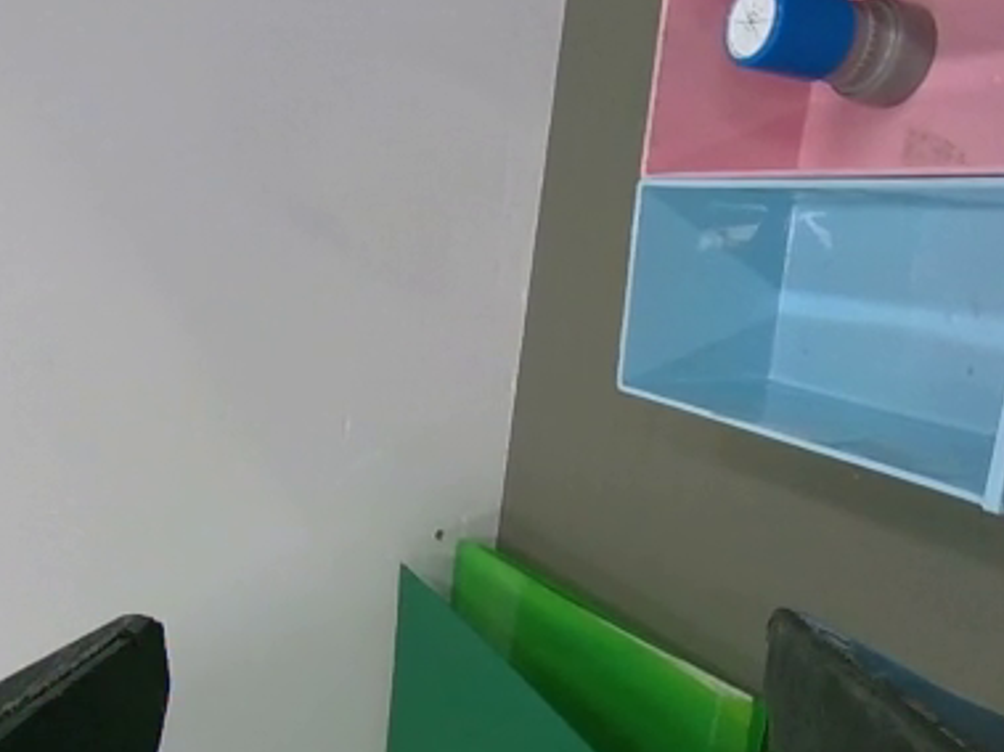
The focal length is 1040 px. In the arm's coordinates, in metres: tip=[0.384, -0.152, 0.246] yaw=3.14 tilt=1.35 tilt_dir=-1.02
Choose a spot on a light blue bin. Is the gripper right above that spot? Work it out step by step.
Light blue bin: at (925, 332)
Where the gripper would land: right of the picture
Offset right in the picture: about -0.109 m
Offset up in the picture: about 0.096 m
Picture right, in the arm's axes = (cos(yaw), sin(yaw)) = (cos(3.14), sin(3.14)) = (-1.000, 0.002)
Picture up, in the arm's axes = (-sin(yaw), cos(yaw)) = (-0.002, -1.000)
Move = offset right * picture right + offset up * picture up = -0.109 * (-1.000, 0.002) + 0.096 * (-0.002, -1.000) = (0.109, -0.096) m
Goal = tip + move = (0.384, -0.152) + (0.109, -0.096) = (0.493, -0.248) m
Distance to move = sqrt(0.109^2 + (-0.096)^2) = 0.145 m
Lined up (within 0.02 m)? 0.145 >= 0.02, so no
